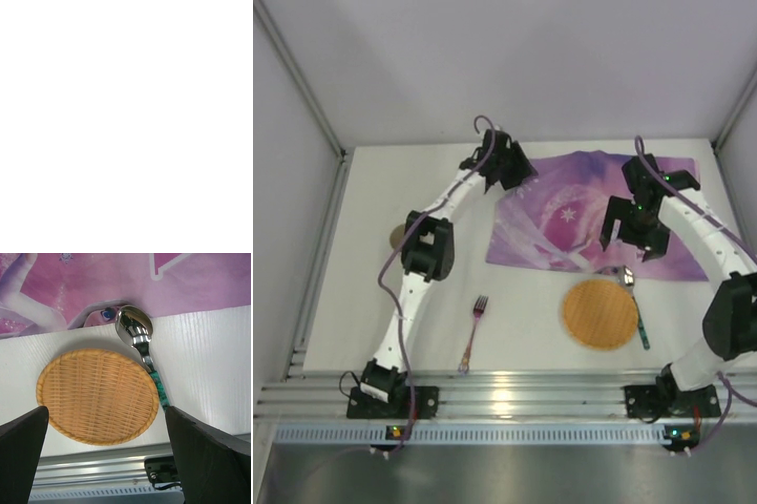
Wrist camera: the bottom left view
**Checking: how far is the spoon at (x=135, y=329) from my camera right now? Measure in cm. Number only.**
23.2

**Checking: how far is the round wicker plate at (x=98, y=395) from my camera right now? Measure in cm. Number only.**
30.3

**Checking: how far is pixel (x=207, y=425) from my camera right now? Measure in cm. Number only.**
10.5

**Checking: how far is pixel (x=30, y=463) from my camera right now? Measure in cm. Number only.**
11.1

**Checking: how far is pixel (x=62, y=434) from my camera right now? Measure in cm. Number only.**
36.4

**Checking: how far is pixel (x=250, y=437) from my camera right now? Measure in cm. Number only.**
35.1

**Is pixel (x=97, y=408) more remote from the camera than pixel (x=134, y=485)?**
nope

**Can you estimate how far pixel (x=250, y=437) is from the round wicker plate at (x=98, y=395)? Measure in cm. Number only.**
26.3

